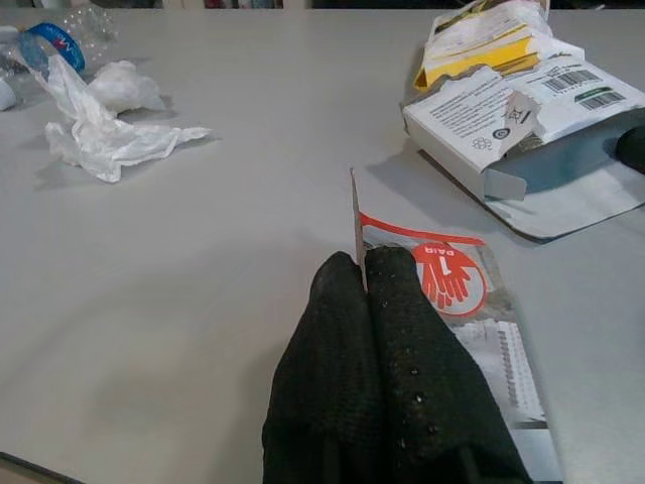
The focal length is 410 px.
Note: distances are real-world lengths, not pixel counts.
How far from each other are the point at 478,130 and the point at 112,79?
0.27 metres

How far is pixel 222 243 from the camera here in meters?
0.20

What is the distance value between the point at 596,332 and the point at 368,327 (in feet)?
0.41

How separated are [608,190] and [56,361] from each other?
0.27 m

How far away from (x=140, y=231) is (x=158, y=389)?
3.86 inches

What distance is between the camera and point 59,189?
0.25 m

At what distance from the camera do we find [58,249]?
0.20m

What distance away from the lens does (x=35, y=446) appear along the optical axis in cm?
12.9

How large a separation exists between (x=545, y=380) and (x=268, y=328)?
0.10 m

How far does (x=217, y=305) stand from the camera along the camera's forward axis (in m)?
0.17

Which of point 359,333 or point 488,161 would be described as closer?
point 359,333

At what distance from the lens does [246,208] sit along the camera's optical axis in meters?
0.22

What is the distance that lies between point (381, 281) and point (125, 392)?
0.11 m

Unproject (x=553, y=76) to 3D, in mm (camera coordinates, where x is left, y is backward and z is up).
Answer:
(-130, -231, 94)

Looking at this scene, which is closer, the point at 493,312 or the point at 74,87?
the point at 493,312

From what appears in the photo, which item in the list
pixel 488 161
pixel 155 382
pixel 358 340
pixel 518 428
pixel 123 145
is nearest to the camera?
pixel 358 340

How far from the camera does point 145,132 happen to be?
27.1 cm

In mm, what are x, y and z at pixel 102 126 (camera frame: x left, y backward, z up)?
(147, -268, 76)

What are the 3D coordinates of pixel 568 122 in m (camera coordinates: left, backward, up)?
(-0.119, -0.199, 0.059)

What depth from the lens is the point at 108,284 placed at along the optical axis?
7.15 inches

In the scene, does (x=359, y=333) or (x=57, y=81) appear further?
(x=57, y=81)

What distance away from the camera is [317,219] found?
0.21 metres

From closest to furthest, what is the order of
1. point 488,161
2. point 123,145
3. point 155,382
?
point 155,382, point 488,161, point 123,145
